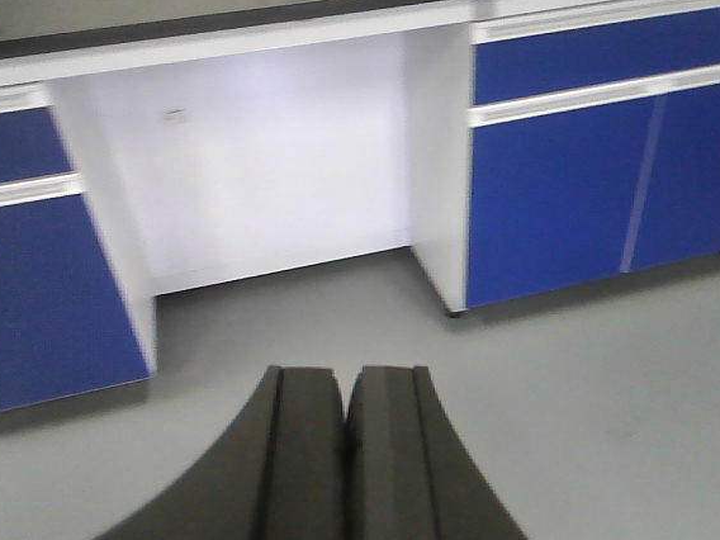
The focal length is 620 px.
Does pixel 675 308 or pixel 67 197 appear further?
pixel 675 308

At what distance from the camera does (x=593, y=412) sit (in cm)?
124.0

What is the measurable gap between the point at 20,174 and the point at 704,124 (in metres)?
1.198

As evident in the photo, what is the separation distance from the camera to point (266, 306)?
4.953 ft

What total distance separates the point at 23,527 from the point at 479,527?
1.265 meters

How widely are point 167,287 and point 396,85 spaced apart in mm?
709

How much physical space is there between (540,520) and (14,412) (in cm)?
104.3

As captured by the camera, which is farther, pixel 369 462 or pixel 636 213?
pixel 636 213

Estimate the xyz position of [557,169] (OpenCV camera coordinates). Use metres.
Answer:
(0.362, -0.186, 1.156)

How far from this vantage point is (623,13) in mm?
1005

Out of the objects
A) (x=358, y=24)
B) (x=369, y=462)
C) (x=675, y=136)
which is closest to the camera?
(x=369, y=462)

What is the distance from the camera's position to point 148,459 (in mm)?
1179

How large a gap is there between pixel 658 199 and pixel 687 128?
0.162 m

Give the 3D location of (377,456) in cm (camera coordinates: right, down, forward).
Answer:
(0.2, 2.7, 9.1)

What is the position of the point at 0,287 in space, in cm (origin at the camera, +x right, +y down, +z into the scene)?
(-59.4, 2.8, 103.7)

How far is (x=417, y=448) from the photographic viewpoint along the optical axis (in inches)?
3.70

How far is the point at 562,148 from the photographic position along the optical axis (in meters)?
1.128

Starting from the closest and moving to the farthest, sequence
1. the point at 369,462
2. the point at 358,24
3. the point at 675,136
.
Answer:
the point at 369,462, the point at 358,24, the point at 675,136

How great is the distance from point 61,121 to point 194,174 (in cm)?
42.2

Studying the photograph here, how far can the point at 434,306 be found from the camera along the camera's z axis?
1468 mm

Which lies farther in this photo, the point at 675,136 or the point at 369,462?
the point at 675,136

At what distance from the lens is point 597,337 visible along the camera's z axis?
1.394m

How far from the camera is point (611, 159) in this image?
1183mm
